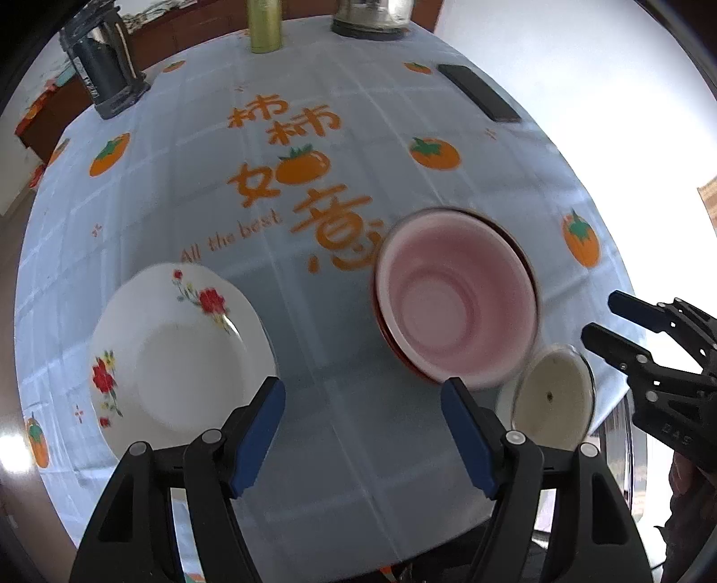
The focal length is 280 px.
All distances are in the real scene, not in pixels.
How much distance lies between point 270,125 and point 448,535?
0.471 meters

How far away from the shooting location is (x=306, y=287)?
21.9 centimetres

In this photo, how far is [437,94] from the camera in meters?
0.303

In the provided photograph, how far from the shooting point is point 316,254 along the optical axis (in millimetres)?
226

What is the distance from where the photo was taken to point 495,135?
0.965 ft

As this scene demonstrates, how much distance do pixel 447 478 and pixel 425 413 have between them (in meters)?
0.065

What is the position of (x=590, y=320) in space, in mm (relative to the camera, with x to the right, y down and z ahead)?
(275, 14, 246)

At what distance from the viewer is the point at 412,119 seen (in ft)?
0.919

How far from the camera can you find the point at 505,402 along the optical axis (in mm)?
186

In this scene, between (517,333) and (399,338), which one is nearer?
(399,338)

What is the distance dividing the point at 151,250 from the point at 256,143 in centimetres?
16.0

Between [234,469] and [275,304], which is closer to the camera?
[234,469]

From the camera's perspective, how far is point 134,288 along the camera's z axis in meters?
0.163

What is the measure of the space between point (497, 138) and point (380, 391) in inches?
14.02

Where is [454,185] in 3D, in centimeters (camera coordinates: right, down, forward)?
(9.8, -13.1, 26.0)

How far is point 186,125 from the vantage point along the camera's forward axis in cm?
25.1

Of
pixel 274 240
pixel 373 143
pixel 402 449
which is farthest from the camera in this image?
pixel 373 143

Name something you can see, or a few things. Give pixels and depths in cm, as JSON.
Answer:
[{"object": "table", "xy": [341, 440], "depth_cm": 19.5}, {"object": "white flowered plate", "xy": [179, 359], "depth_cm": 18.0}, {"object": "pink bowl", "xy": [455, 301], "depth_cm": 21.6}]
